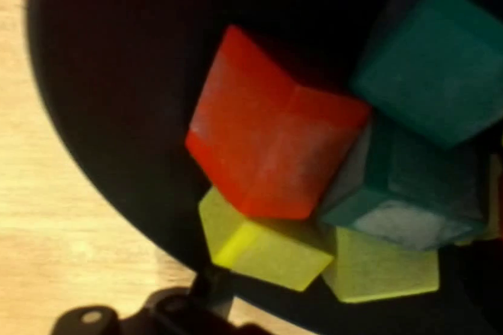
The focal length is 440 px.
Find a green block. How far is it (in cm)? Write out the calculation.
Location: (406, 196)
Opposite edges: (393, 242), (428, 142)
Size in pixels = sqrt((428 - 393)^2 + (242 - 142)^2) = 106 px
True size: about 2.8 cm
Distance = focal length * true size / size in pixels = 440 * 2.8 / 106 = 11.6 cm
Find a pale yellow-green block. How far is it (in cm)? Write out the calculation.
Location: (272, 250)
Opposite edges: (201, 221), (325, 267)
Size in pixels = sqrt((325 - 201)^2 + (267 - 221)^2) = 132 px
True size: about 4.1 cm
Distance = focal length * true size / size in pixels = 440 * 4.1 / 132 = 13.7 cm
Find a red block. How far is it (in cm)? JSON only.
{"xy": [277, 148], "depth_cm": 11.1}
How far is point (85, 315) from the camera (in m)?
0.10
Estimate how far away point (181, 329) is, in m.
0.10
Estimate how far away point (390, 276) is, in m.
0.13
